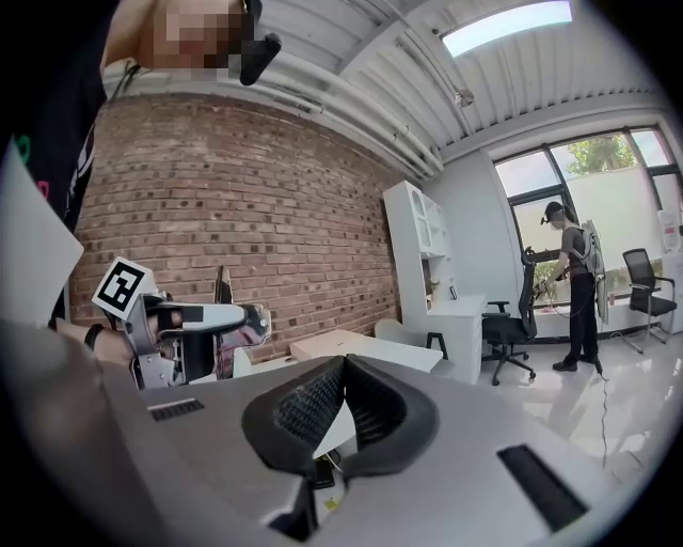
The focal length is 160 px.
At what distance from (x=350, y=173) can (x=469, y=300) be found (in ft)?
5.621

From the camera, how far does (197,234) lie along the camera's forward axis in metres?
0.619

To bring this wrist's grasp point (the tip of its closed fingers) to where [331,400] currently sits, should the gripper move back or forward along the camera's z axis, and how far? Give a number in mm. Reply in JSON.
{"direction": "back", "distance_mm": 21}

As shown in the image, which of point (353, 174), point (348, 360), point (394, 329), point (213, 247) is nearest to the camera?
point (348, 360)

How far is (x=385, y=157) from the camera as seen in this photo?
1828 mm

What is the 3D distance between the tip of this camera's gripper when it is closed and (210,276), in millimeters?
830

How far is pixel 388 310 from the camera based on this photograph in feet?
4.638

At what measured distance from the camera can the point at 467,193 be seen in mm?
1869

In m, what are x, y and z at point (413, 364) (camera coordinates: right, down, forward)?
(0.281, 0.362, 0.573)

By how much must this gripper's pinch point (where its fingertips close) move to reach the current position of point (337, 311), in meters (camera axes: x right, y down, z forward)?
(-0.033, 0.194, 0.968)

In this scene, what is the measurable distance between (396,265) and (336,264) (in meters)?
0.621

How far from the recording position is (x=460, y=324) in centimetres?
99.3

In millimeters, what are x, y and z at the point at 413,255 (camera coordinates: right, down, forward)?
(588, -160, 1294)

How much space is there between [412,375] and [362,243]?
128.2cm

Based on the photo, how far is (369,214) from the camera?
56.32 inches

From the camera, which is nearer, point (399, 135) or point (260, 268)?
point (260, 268)

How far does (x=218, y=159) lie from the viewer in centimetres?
68.1

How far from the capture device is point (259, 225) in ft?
2.703

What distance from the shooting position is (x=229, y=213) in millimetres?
726

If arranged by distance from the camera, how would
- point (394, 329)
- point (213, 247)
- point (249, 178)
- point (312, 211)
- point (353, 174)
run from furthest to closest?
point (353, 174) > point (394, 329) > point (312, 211) > point (249, 178) > point (213, 247)

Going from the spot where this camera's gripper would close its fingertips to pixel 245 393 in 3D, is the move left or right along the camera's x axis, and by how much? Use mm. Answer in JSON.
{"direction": "left", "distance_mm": 35}

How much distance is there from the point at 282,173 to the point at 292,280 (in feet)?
2.359

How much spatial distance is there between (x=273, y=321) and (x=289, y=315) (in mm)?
94

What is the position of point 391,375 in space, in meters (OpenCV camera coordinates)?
(0.025, 0.053, 0.076)

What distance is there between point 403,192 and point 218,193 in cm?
140.9

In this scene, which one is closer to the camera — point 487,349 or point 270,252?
point 270,252
